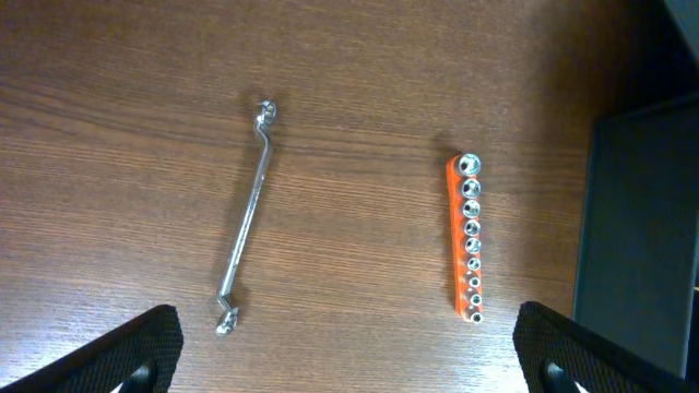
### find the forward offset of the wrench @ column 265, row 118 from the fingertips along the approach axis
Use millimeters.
176 mm

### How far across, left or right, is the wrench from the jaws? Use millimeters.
59 mm to the left

